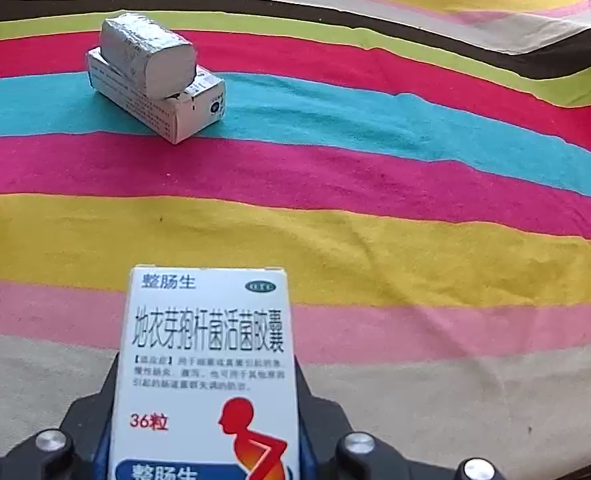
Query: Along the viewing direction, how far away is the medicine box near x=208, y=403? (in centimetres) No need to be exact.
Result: Around 8 cm.
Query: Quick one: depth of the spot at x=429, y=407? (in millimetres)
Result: Around 133 mm.
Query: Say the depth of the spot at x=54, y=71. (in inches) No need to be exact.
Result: Around 8 in.
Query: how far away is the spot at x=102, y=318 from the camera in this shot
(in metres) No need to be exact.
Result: Around 0.13 m.
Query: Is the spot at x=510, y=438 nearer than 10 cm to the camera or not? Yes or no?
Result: No.
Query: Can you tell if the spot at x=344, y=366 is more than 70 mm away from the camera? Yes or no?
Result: Yes.
